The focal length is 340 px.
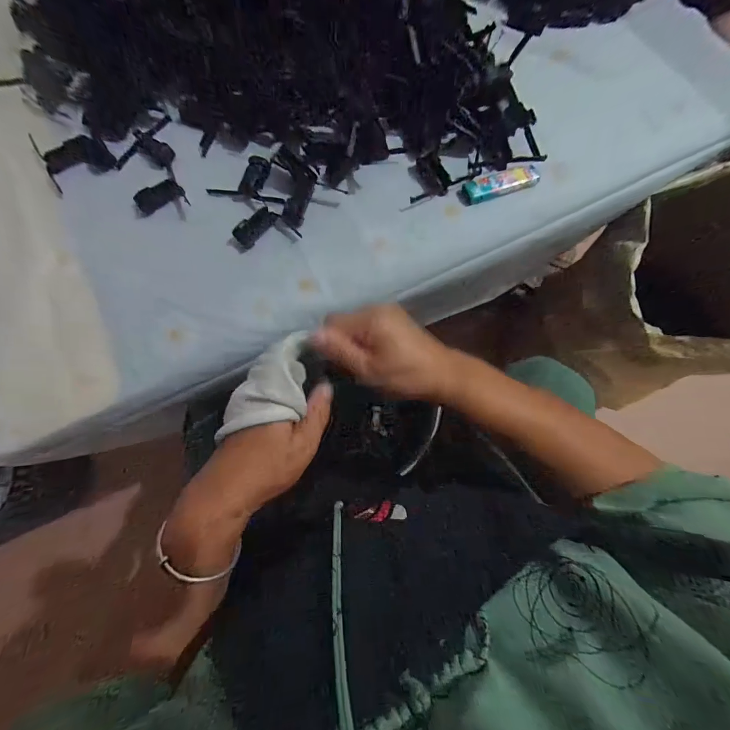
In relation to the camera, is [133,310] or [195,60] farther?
[195,60]

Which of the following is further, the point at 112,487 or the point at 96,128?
the point at 112,487

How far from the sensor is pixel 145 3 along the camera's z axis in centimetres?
35.0

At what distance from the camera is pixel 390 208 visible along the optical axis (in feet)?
1.19

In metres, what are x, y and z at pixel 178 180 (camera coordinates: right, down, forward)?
(-0.201, -0.199, 0.369)

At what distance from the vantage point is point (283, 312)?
1.094 feet

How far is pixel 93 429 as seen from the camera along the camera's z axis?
332mm

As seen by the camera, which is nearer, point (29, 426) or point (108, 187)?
point (29, 426)

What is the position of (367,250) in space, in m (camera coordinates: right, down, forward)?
(0.003, -0.117, 0.348)

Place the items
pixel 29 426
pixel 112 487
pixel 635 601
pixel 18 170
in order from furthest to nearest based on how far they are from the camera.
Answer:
pixel 112 487 → pixel 18 170 → pixel 29 426 → pixel 635 601

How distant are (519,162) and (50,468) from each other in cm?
96.9

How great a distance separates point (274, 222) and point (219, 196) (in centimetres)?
7.1

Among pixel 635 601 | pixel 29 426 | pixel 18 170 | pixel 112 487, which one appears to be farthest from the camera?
pixel 112 487

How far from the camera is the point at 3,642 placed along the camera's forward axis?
64.1 centimetres

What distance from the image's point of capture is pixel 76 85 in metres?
0.40

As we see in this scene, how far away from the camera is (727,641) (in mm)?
153

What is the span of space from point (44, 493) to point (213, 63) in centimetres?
82.6

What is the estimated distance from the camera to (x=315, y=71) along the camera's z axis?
357 millimetres

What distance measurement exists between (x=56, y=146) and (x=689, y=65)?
737 millimetres

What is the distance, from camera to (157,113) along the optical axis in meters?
0.39

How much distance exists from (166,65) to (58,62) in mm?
152

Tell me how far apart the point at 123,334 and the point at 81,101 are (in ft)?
0.97

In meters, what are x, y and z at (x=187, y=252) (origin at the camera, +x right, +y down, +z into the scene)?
(-0.182, -0.115, 0.351)
